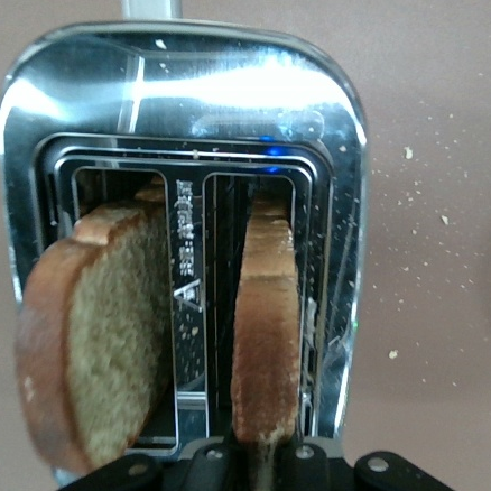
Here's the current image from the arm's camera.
(1) Verify: width of the upright slice > 30 millimeters?
Solution: nope
